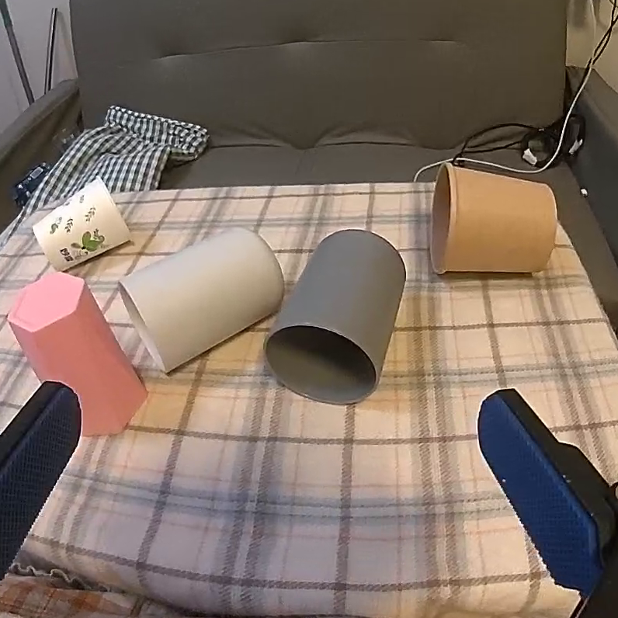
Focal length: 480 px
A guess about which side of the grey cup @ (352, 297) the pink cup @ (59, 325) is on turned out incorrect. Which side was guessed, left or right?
Right.
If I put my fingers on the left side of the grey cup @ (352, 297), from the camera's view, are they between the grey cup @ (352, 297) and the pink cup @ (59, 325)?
Yes.
